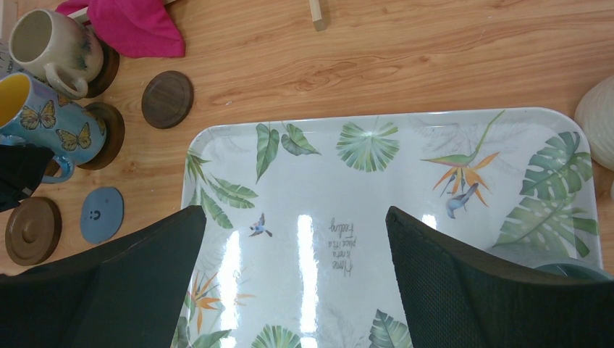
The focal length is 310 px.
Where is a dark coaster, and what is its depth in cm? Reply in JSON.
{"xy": [167, 101], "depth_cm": 46.0}
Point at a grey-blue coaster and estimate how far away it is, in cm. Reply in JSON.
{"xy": [103, 204], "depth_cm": 47.0}
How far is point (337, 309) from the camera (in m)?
0.34
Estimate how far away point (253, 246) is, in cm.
38.4
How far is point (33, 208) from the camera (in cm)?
50.4
